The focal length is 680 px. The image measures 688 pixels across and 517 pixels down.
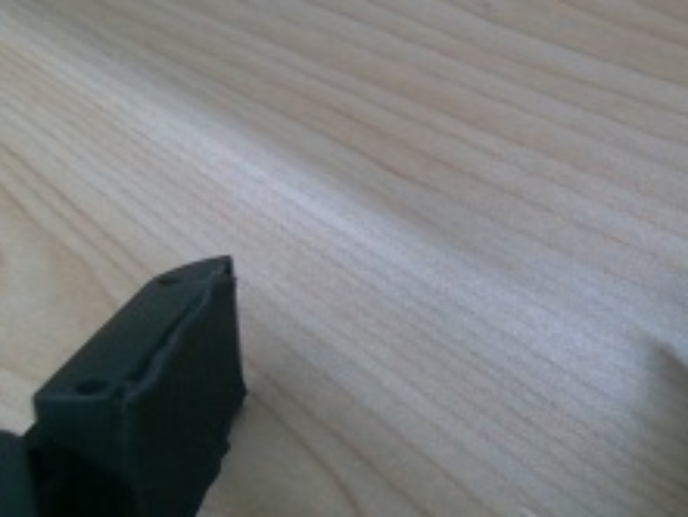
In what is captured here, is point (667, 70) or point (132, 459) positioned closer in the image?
point (132, 459)

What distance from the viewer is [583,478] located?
0.096m

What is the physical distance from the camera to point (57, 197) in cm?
12.8

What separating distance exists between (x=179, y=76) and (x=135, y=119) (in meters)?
0.013

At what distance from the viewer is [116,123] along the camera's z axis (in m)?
0.135

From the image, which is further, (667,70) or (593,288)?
(667,70)

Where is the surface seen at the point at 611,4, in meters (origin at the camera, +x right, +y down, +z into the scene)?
(0.059, -0.056, 0.141)

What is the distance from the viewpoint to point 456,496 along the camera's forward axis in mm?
96

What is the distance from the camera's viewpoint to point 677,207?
0.116 m

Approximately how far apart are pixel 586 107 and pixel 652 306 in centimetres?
4.3

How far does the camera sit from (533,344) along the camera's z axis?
10.6 cm

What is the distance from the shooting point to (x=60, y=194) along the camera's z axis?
0.128 metres

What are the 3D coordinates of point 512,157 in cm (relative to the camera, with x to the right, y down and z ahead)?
(3.2, -1.9, 12.4)

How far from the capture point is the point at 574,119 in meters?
0.127

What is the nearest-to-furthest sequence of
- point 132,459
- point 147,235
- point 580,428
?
point 132,459 < point 580,428 < point 147,235

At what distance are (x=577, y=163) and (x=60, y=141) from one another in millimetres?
98

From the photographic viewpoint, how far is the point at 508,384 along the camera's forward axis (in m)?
0.103

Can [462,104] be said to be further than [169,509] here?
Yes

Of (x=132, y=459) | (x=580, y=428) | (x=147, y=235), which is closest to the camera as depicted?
(x=132, y=459)

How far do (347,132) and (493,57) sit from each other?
0.116 ft

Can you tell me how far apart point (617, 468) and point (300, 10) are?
4.34 inches

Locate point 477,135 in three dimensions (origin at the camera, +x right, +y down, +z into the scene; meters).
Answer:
(0.026, -0.024, 0.127)

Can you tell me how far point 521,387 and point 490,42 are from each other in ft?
0.244
